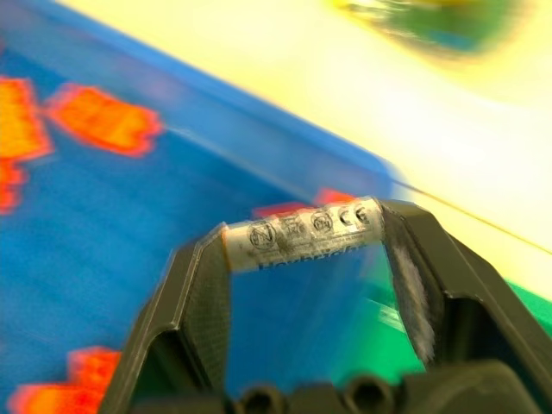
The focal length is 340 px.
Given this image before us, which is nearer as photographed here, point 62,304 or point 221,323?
point 221,323

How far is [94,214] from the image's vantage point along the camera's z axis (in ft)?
0.644

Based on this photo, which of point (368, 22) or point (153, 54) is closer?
point (153, 54)

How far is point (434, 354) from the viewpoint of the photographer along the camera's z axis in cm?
6.7

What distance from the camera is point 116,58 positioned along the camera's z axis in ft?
0.718

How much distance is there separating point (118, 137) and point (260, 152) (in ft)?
0.294

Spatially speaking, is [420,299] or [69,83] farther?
[69,83]

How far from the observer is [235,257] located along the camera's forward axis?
99mm

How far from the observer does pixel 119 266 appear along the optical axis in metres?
0.190

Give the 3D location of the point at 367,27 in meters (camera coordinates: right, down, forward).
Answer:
(0.083, -0.155, 0.289)

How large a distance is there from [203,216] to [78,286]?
0.254 ft

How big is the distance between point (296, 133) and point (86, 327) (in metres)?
0.162

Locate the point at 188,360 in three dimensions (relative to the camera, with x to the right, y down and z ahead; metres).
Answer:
(-0.016, 0.029, 0.064)

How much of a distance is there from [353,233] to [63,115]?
0.200 m

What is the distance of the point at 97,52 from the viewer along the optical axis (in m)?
0.218

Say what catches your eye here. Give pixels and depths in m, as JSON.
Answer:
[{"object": "silver battery", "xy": [297, 235], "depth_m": 0.099}]

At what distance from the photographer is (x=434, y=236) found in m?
0.071

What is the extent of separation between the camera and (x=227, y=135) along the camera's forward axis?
21.7 cm
